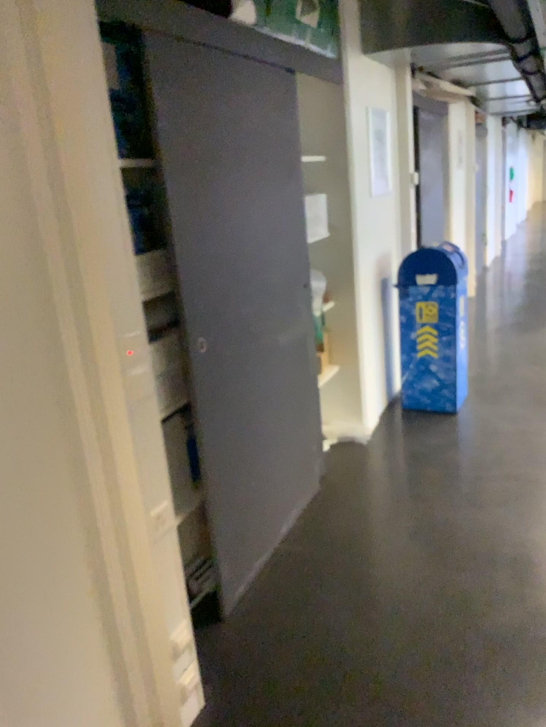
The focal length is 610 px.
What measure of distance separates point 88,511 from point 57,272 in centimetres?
60

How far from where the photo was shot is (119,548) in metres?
1.64

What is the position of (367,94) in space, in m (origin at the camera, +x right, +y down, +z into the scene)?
(0.57, -1.57, 3.69)

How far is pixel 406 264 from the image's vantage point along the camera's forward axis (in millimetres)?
3904

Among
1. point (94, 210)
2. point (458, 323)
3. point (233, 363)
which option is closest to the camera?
point (94, 210)

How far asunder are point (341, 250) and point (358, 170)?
0.48m

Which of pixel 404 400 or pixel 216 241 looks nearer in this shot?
pixel 216 241

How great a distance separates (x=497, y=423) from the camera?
3773 millimetres

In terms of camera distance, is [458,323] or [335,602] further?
[458,323]

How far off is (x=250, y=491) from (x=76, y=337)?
4.01ft

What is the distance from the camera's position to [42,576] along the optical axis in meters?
1.43

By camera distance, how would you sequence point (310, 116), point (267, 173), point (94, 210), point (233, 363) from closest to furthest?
point (94, 210)
point (233, 363)
point (267, 173)
point (310, 116)

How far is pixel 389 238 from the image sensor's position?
407 centimetres

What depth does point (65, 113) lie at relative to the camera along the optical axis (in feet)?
4.47

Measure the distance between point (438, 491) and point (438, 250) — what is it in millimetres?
1596

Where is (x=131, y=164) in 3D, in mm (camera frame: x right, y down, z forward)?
(-436, -590, 1899)

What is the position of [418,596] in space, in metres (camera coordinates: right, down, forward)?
(0.55, 0.91, 2.31)

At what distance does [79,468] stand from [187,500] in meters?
0.92

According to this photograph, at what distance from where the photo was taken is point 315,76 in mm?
2982

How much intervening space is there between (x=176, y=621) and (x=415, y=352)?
2.63 meters

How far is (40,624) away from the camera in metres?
1.43

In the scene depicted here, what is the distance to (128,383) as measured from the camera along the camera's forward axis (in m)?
1.55
